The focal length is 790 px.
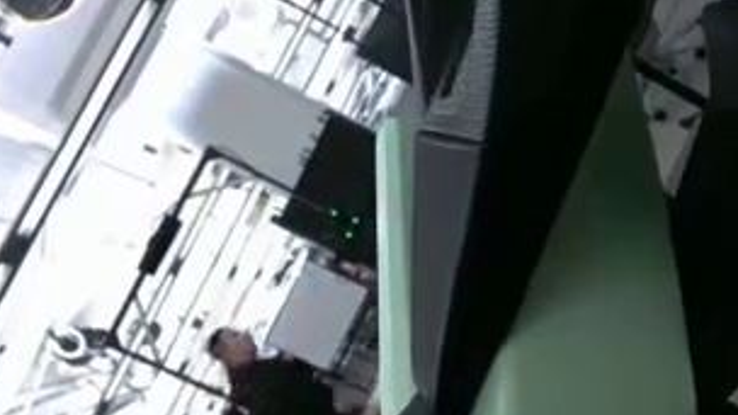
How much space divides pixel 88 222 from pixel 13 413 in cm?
85.8

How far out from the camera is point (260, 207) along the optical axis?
11.154 feet

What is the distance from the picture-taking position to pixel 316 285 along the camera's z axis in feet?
11.146

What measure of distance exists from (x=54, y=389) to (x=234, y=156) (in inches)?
48.13

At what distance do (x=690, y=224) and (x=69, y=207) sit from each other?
352.5cm

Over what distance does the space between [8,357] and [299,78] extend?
5.408 ft

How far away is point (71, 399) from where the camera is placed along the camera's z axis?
3.430m

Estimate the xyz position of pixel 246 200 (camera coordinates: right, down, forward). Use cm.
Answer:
(-49.2, -2.2, 340.0)

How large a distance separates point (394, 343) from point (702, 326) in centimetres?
4.5

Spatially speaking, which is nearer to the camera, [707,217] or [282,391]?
[707,217]

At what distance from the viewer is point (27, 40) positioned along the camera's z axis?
10.986 ft

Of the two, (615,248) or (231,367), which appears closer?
(615,248)

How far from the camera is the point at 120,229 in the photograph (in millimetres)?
3406

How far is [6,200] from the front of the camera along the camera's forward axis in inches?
133.06

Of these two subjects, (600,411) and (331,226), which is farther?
(331,226)

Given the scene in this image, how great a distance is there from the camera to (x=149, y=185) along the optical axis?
339.6cm

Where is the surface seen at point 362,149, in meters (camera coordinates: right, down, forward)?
(-0.012, -0.236, 3.349)

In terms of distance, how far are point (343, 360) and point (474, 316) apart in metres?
3.374

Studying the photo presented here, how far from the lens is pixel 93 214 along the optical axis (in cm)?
340.5

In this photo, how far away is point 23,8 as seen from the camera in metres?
3.342

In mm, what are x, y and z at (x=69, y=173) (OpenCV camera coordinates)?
(-1175, -123, 3383)
